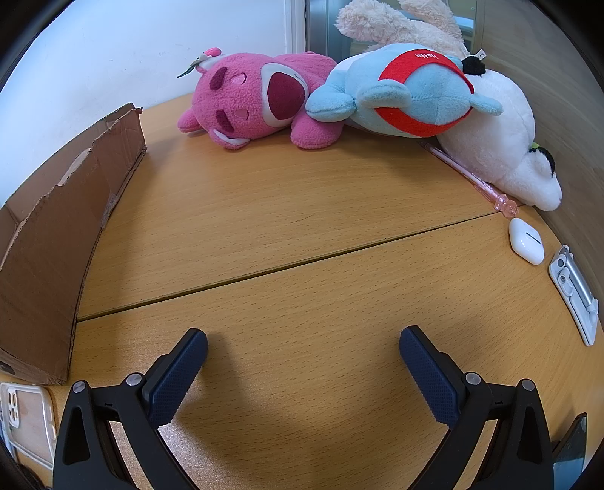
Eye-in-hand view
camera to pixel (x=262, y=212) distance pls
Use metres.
0.168 m
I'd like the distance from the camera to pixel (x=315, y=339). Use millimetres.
113 mm
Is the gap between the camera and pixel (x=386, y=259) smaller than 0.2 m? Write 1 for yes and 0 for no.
1
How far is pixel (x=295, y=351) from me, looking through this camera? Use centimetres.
10.9 cm
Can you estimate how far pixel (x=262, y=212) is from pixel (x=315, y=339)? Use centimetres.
10.1 cm
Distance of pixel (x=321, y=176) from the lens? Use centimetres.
19.4 cm
